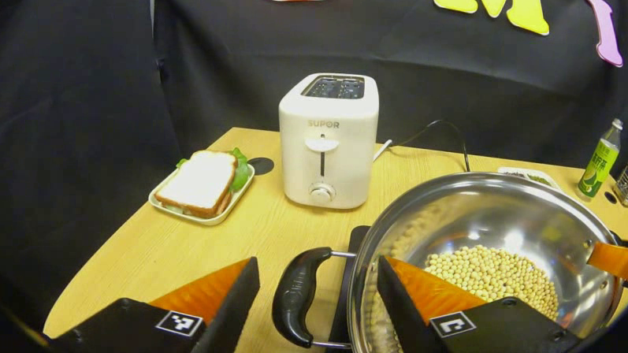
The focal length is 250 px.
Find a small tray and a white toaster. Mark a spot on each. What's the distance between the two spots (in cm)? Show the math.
Small tray: pixel (213, 221), depth ≈ 28.0 cm
White toaster: pixel (329, 106), depth ≈ 27.3 cm
Difference in the image plane ≈ 20.8 cm
Depth difference = 28.0 - 27.3 = 0.7 cm
Total distance = √(difference in the image plane² + depth difference²) = √(20.8² + 0.7²) = 20.8 cm
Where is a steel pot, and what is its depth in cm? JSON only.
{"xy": [497, 211], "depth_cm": 21.8}
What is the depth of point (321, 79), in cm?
39.3
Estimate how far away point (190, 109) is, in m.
0.602
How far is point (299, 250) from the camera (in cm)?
26.3
